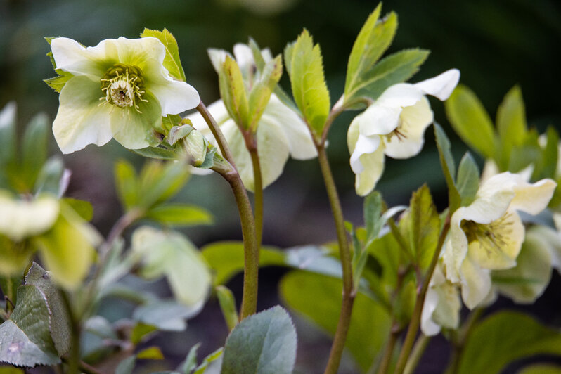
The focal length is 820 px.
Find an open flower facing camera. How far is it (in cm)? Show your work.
Pixel: (115, 92)
Edge pixels: (60, 98), (191, 86)
Size in the image = sqrt((191 - 60)^2 + (98 - 86)^2) = 132 px
True size: about 5.4 cm
Distance = focal length * true size / size in the image = 820 * 5.4 / 132 = 33.5 cm
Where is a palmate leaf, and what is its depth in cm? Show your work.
Pixel: (309, 82)
Edge pixels: (302, 31), (319, 137)
Size in the image = sqrt((319 - 302)^2 + (137 - 31)^2) = 107 px
True size: about 4.9 cm
Distance = focal length * true size / size in the image = 820 * 4.9 / 107 = 37.6 cm
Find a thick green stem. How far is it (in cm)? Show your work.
Pixel: (243, 217)
Edge pixels: (201, 101), (256, 310)
Size in the image = sqrt((256 - 201)^2 + (310 - 101)^2) = 216 px
True size: about 9.1 cm
Distance = focal length * true size / size in the image = 820 * 9.1 / 216 = 34.5 cm
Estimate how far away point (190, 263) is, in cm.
51.7
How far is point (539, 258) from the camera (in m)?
0.450
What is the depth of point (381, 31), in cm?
38.2
